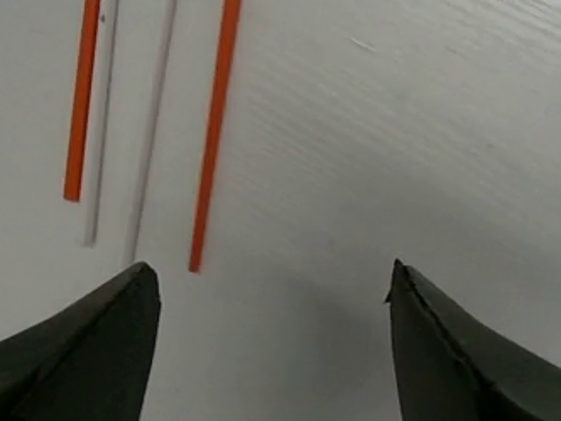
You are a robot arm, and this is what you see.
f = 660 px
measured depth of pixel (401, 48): 247 mm
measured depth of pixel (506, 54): 238 mm
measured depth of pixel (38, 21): 283 mm
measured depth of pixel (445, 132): 249 mm
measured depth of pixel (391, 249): 264 mm
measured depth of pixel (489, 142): 246 mm
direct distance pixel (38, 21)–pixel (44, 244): 99 mm
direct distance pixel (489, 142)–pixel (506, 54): 33 mm
